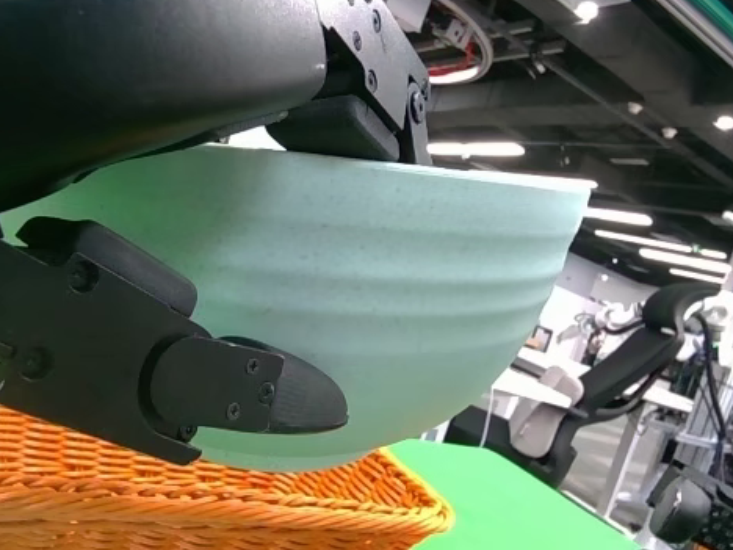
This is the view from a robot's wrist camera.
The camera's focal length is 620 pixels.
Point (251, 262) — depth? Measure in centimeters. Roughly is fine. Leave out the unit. 14
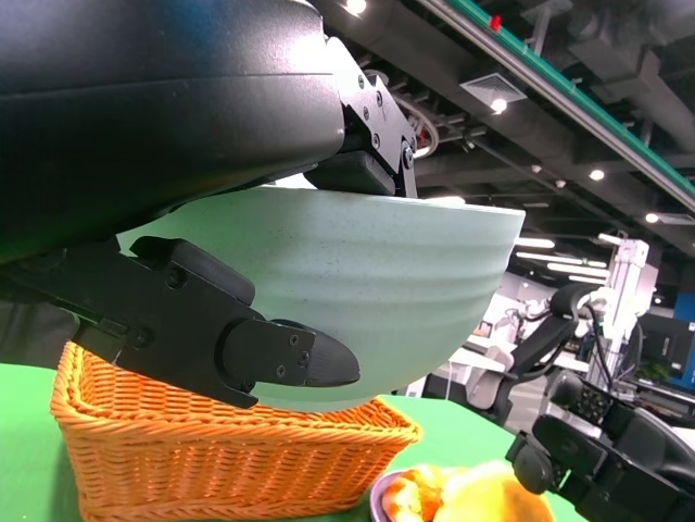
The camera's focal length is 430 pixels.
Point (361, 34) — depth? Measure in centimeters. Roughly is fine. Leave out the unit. 407
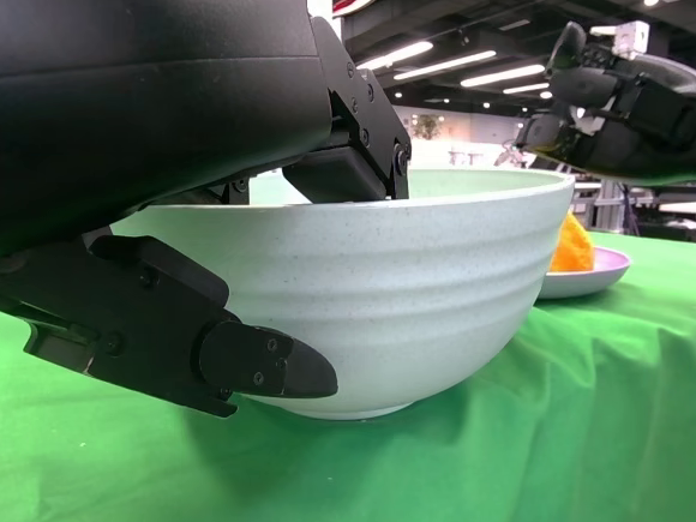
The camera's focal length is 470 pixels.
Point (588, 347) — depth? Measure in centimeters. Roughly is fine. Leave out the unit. 27
